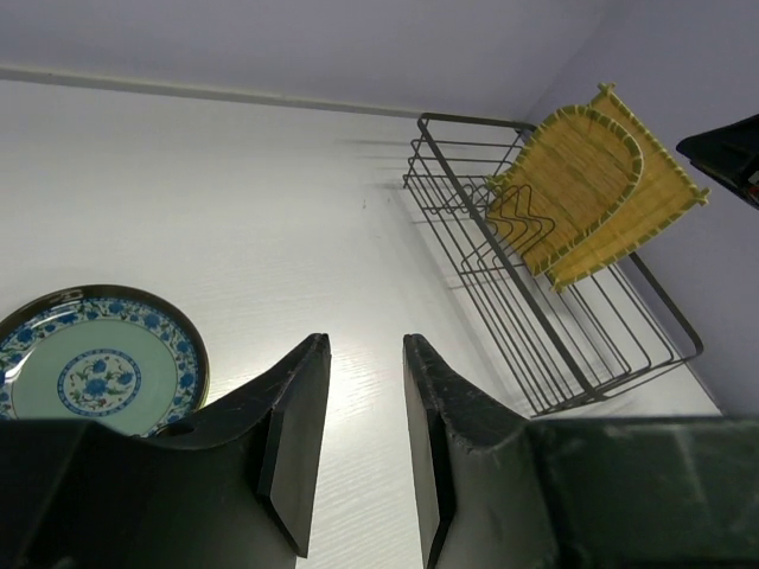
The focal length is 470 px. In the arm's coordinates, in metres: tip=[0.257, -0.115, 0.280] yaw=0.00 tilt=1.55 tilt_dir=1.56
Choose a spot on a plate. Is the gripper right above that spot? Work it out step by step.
Plate: at (109, 355)
Spot straight below the gripper: (227, 512)
Gap right in the image ≈ -0.110 m
Gap up in the image ≈ 0.096 m
Image right, in the arm's axes = (cos(yaw), sin(yaw)) = (cos(0.00), sin(0.00)) = (1.000, 0.000)
Image up, in the arm's axes = (-sin(yaw), cos(yaw)) = (0.000, 1.000)
Move = gap right * image right + gap up * image up = -0.110 * (1.000, 0.000) + 0.096 * (0.000, 1.000) = (-0.110, 0.096) m
New position = tip + move = (0.257, -0.115) + (-0.110, 0.096) = (0.147, -0.019) m
Distance to move = sqrt((-0.110)^2 + 0.096^2) = 0.146 m
Lined up (within 0.02 m)? 0.146 >= 0.02, so no
